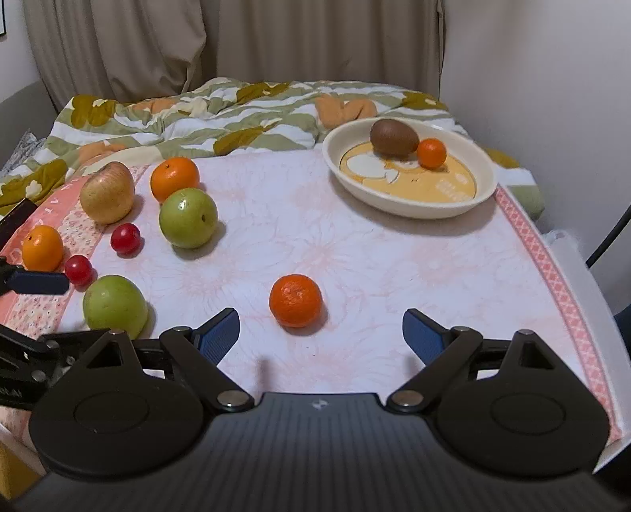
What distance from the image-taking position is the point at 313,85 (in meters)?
1.113

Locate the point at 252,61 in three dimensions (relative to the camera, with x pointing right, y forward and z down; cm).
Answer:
(-31.2, 120.8, -94.8)

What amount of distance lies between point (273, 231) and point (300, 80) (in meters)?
1.329

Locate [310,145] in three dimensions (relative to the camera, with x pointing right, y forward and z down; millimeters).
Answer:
(-14, 749, -293)

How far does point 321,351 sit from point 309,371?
16 mm

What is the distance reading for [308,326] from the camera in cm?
20.4

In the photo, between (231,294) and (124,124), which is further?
(124,124)

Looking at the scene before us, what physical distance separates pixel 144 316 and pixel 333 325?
0.141m

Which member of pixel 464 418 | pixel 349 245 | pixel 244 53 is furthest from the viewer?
pixel 244 53

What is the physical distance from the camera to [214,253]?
0.253 m

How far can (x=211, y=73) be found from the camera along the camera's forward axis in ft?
3.925

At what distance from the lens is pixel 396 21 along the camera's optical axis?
104.7 cm

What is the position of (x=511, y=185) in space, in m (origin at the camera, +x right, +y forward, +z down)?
(0.381, 0.475, -0.132)

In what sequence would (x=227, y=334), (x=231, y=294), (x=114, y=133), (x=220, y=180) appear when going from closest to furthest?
(x=227, y=334), (x=231, y=294), (x=220, y=180), (x=114, y=133)

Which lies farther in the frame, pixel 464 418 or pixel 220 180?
pixel 220 180

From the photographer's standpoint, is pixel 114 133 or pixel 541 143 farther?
pixel 114 133

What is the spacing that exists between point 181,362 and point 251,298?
149 mm

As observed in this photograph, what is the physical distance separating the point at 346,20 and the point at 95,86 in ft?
4.354

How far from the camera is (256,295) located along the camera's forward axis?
0.223 m

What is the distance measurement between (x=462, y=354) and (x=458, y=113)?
1.316 meters

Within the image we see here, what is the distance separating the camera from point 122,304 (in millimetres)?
174

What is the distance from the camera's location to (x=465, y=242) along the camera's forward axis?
25.2 cm

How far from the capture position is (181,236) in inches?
9.18
